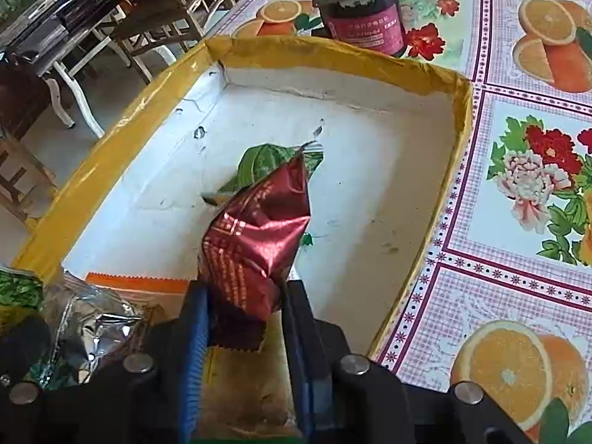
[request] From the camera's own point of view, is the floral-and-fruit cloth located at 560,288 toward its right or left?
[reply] right
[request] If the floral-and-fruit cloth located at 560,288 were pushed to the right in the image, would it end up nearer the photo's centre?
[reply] no
